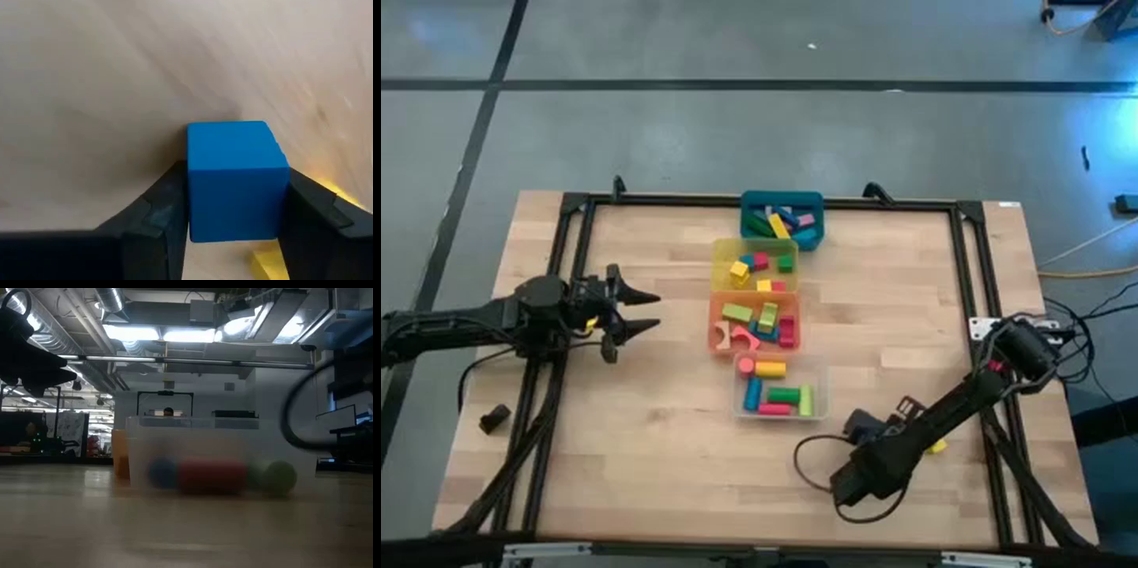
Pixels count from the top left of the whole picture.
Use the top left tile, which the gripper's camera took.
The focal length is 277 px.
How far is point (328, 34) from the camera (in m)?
0.109
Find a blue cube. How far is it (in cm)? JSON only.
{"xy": [235, 178], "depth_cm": 8.0}
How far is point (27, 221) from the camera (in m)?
0.096
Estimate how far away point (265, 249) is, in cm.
15.6
